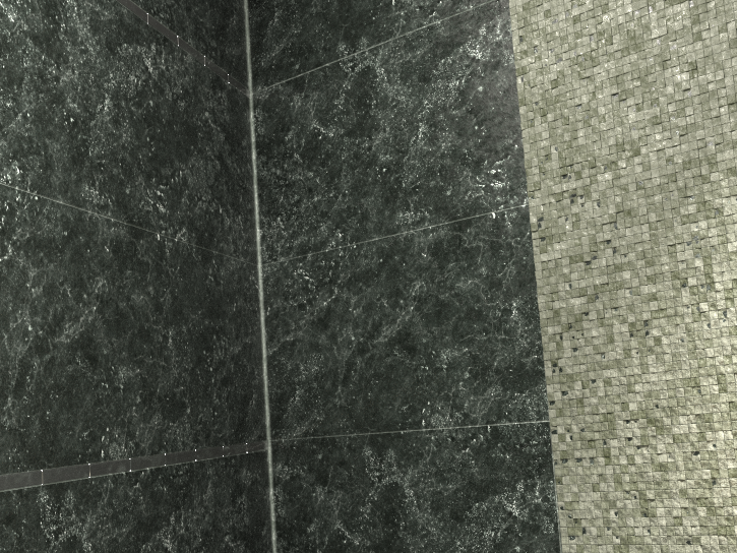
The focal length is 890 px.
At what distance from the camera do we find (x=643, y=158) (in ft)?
6.58

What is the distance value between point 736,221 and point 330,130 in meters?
1.32

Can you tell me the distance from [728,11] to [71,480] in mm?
1717

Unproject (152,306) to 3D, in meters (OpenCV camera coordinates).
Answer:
(-0.51, 0.08, 2.33)

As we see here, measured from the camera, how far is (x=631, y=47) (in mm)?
2049

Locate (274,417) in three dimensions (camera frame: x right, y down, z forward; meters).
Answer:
(-0.28, 0.44, 2.85)

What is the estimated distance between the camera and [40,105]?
2011 mm

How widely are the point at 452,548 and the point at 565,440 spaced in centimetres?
46

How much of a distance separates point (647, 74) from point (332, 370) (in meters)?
1.25

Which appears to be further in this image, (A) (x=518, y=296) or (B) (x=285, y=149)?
(B) (x=285, y=149)

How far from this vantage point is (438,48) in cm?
248

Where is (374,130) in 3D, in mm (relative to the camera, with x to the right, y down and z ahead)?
(23, -421, 2628)

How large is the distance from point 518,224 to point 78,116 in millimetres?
1031

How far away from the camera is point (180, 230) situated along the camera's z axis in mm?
2496

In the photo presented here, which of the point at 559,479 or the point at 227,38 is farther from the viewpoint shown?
the point at 227,38

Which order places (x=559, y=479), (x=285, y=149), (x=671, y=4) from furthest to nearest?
(x=285, y=149) → (x=559, y=479) → (x=671, y=4)

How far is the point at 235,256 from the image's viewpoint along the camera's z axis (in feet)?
9.15

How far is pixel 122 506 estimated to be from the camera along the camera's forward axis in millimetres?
2108

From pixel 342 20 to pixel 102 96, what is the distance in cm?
82

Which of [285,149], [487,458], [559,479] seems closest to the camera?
[559,479]

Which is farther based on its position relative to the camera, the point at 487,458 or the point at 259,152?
the point at 259,152

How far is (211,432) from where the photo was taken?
99.6 inches

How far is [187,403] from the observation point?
243cm
